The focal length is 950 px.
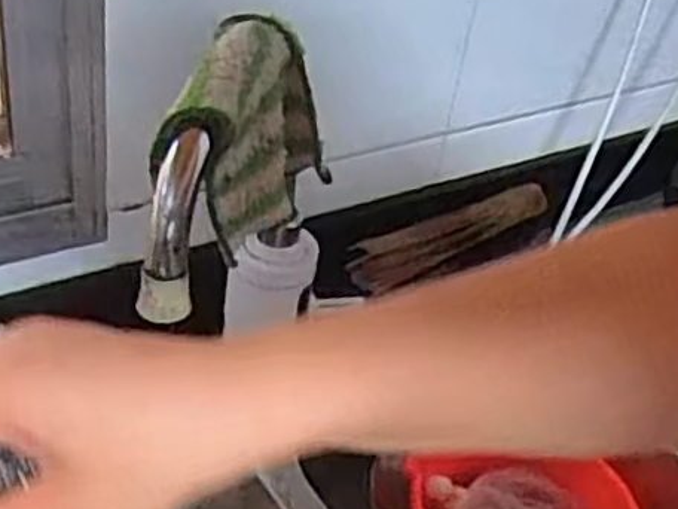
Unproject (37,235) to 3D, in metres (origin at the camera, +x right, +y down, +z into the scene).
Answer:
(-0.248, -0.015, 0.758)

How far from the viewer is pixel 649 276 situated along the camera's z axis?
0.358 metres

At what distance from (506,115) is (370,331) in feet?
2.424

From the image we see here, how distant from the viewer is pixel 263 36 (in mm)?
518

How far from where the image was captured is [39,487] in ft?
1.006

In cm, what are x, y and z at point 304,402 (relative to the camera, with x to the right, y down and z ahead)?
(-1.2, 4.8, 31.0)

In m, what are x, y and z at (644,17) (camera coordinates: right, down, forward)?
(0.328, -0.257, 1.052)

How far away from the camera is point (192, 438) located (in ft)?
1.001

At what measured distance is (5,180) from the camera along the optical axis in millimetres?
721

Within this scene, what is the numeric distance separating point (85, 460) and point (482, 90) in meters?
0.757

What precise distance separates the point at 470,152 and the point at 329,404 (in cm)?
74.0

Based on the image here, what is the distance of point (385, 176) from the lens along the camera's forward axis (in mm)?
974

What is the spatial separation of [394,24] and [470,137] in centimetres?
17.8

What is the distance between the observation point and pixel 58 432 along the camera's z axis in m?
0.298

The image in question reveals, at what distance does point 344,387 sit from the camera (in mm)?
311

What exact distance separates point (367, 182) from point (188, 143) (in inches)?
19.03

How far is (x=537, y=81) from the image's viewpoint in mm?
1024
